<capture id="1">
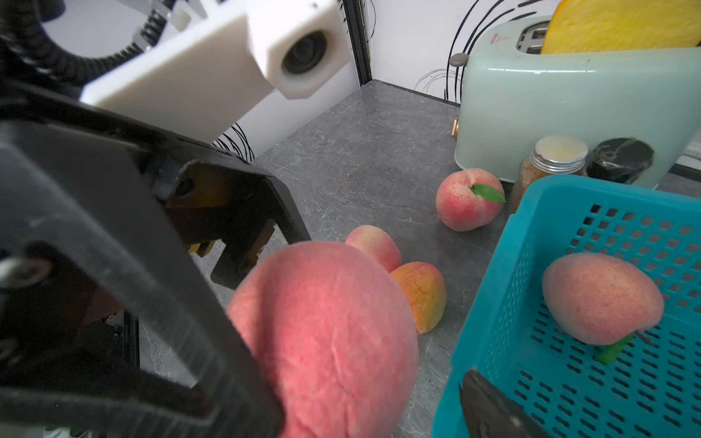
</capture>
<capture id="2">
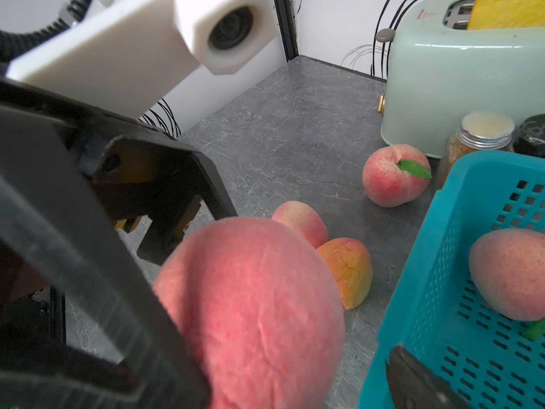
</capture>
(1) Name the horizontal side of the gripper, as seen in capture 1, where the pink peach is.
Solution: Right.
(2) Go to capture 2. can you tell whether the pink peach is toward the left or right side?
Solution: Right.
